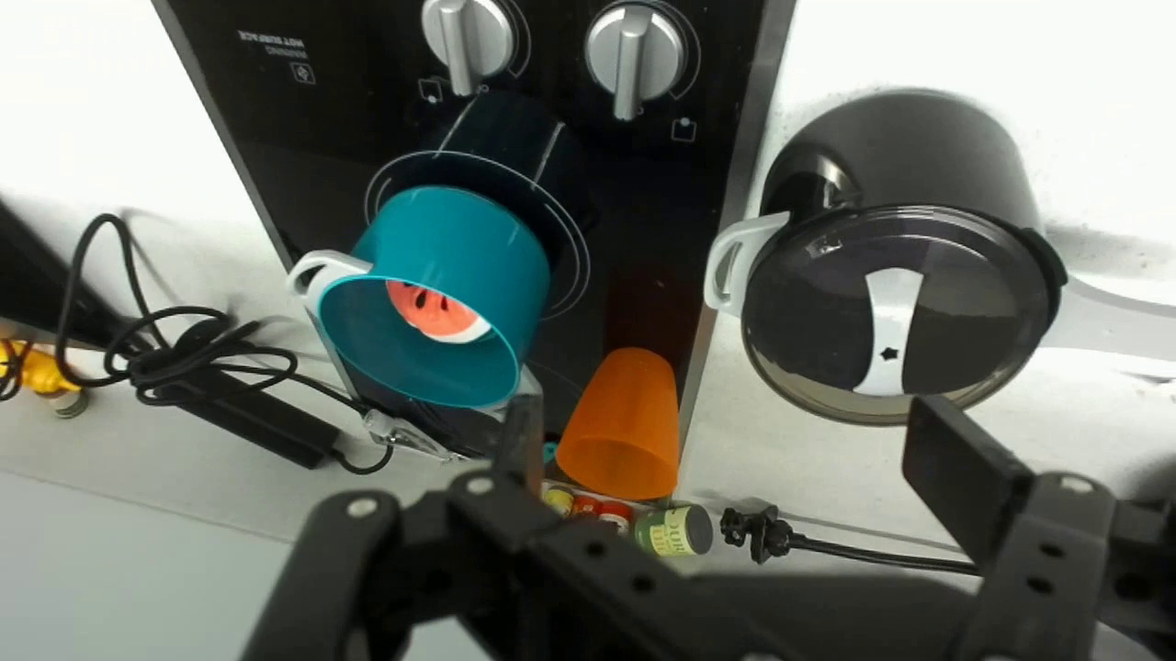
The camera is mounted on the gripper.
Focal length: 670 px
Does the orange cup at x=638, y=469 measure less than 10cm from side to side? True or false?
true
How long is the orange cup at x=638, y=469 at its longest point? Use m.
0.100m
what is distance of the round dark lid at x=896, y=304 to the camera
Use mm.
252mm
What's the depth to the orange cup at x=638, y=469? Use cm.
45.5cm
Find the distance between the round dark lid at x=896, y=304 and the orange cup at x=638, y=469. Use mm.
242mm
